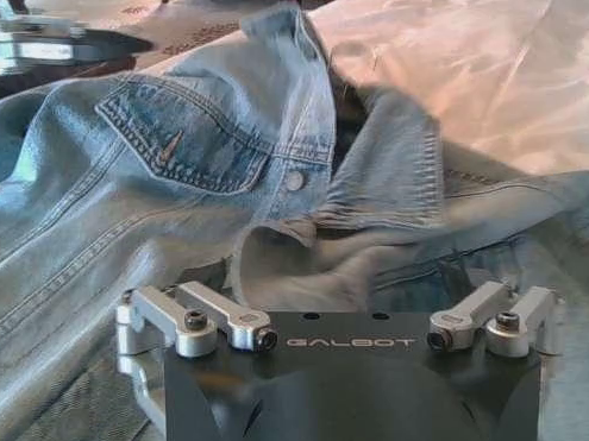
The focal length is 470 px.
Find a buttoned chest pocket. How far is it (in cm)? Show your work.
Location: (187, 143)
Opposite edges: (120, 88), (247, 190)
Apparent size = √((247 − 120)² + (190 − 88)²) = 163 px
Actual size ≈ 14.1 cm
Distance from the camera = focal length × actual size ÷ apparent size = 470 × 14.1 ÷ 163 = 40.7 cm
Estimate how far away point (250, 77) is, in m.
0.42
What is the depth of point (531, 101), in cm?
58.2
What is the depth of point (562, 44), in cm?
77.5
